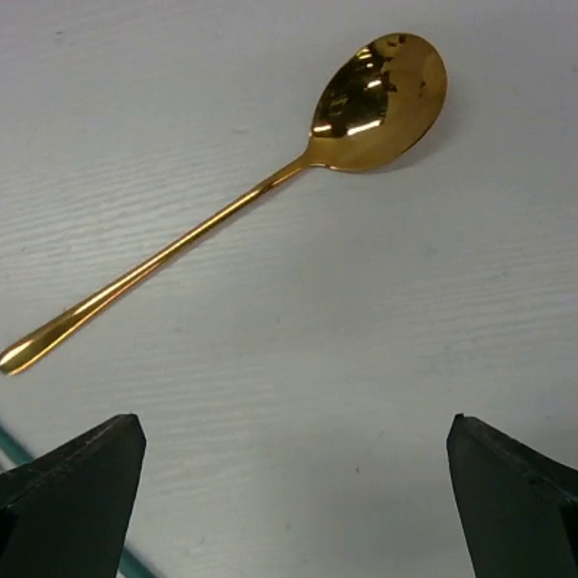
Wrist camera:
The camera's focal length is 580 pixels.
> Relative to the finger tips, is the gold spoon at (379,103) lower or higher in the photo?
higher
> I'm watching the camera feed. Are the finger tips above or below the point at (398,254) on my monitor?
below
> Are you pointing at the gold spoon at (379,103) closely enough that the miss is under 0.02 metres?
nope
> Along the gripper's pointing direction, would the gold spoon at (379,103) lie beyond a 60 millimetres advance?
yep
